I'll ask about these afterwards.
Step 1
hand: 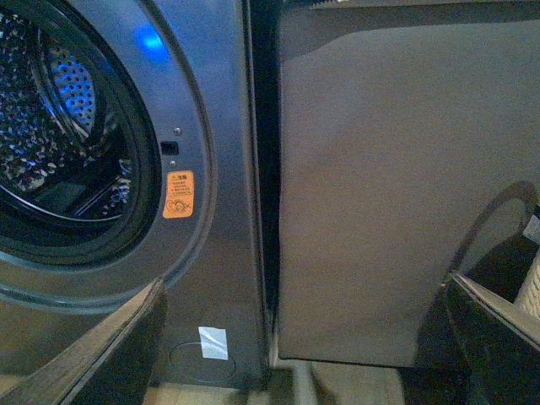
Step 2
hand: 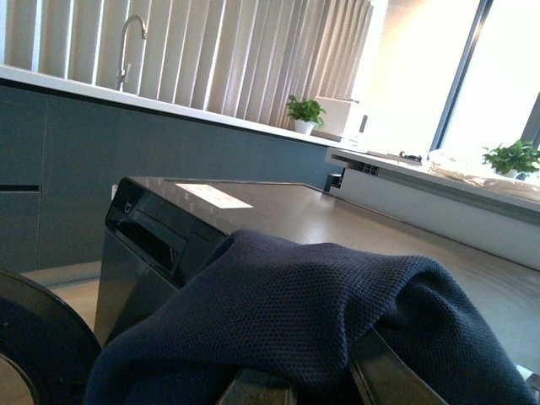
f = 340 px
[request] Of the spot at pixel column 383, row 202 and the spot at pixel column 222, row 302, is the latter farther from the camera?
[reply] no
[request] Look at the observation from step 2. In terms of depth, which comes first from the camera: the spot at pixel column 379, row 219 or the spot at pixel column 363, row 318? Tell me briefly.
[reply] Closer: the spot at pixel column 363, row 318
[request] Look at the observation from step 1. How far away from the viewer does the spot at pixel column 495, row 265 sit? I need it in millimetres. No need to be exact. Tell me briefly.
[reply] 416 mm or so.
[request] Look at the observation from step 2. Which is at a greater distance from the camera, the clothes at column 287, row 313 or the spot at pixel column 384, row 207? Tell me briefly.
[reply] I'd go with the spot at pixel column 384, row 207.
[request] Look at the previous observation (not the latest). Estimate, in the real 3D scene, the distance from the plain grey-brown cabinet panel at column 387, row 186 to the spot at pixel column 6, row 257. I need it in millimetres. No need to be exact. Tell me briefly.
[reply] ~541 mm
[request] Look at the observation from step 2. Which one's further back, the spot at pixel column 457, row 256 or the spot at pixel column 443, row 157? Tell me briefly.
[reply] The spot at pixel column 443, row 157 is more distant.
